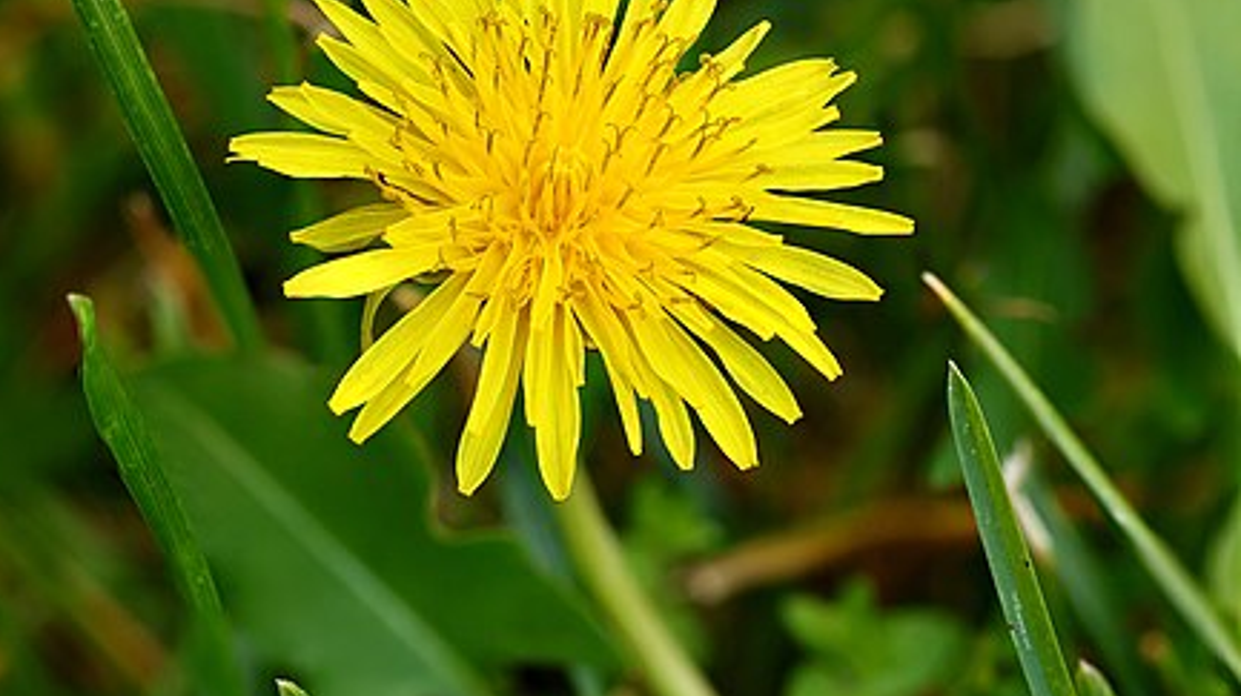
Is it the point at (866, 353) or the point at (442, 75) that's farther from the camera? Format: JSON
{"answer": "point at (866, 353)"}
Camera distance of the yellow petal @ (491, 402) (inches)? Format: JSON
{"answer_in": 6.6}
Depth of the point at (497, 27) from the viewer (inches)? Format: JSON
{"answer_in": 6.7}
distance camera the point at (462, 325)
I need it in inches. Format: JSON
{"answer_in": 6.6}
